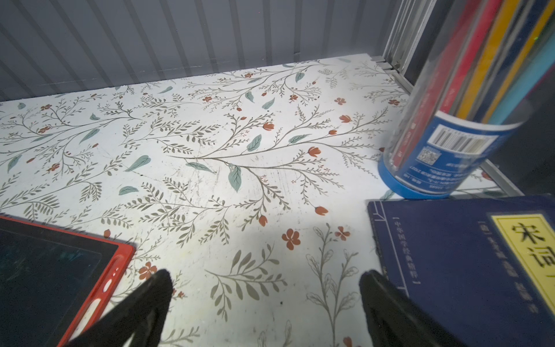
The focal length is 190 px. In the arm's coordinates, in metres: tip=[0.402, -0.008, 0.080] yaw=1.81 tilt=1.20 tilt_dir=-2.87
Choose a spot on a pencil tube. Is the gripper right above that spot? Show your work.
Pencil tube: pixel (492, 44)
Going straight down, the gripper lands at: (275, 307)
Offset right in the image ≈ 0.125 m
Offset up in the image ≈ 0.093 m
Image right, in the arm's axes = (cos(yaw), sin(yaw)) = (cos(1.81), sin(1.81)) = (-0.237, 0.972)
Image up, in the arm's axes = (-sin(yaw), cos(yaw)) = (-0.972, -0.237)
Move = offset right · image right + offset up · image up = 0.125 · (-0.237, 0.972) + 0.093 · (-0.972, -0.237) = (-0.120, 0.099) m
Target = tip + move = (0.402, -0.008) + (-0.120, 0.099) = (0.282, 0.091) m
Distance to move = √((-0.120)² + 0.099²) = 0.156 m
Lined up (within 0.02 m)? 0.156 ≥ 0.02, so no
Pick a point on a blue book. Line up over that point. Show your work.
Blue book: pixel (467, 256)
Going straight down, the gripper lands at: (275, 307)
Offset right in the image ≈ 0.141 m
Offset up in the image ≈ 0.027 m
Image right, in the arm's axes = (cos(yaw), sin(yaw)) = (cos(1.81), sin(1.81)) = (-0.237, 0.972)
Image up, in the arm's axes = (-sin(yaw), cos(yaw)) = (-0.972, -0.237)
Move = offset right · image right + offset up · image up = 0.141 · (-0.237, 0.972) + 0.027 · (-0.972, -0.237) = (-0.060, 0.131) m
Target = tip + move = (0.402, -0.008) + (-0.060, 0.131) = (0.342, 0.123) m
Distance to move = √((-0.060)² + 0.131²) = 0.144 m
Lined up already (within 0.02 m)? 0.144 ≥ 0.02, so no
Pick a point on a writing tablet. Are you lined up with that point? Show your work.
Writing tablet: pixel (62, 269)
Going straight down, the gripper lands at: (275, 307)
Offset right in the image ≈ -0.182 m
Offset up in the image ≈ 0.024 m
Image right, in the arm's axes = (cos(yaw), sin(yaw)) = (cos(1.81), sin(1.81)) = (-0.237, 0.972)
Image up, in the arm's axes = (-sin(yaw), cos(yaw)) = (-0.972, -0.237)
Move = offset right · image right + offset up · image up = -0.182 · (-0.237, 0.972) + 0.024 · (-0.972, -0.237) = (0.020, -0.183) m
Target = tip + move = (0.402, -0.008) + (0.020, -0.183) = (0.422, -0.191) m
Distance to move = √(0.020² + (-0.183)²) = 0.184 m
Lined up (within 0.02 m)? 0.184 ≥ 0.02, so no
